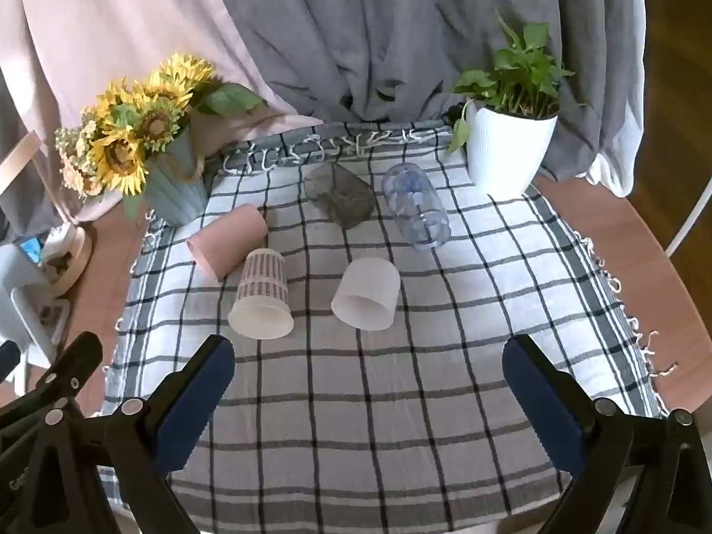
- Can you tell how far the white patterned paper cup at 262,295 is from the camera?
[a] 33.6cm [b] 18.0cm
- [a] 33.6cm
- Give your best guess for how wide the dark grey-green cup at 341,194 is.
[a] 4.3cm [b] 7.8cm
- [b] 7.8cm
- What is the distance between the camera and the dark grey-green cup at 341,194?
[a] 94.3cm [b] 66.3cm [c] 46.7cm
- [c] 46.7cm
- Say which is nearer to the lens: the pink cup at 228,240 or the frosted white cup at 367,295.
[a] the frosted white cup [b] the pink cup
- [a] the frosted white cup
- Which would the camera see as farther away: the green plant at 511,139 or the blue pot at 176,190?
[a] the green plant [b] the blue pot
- [b] the blue pot
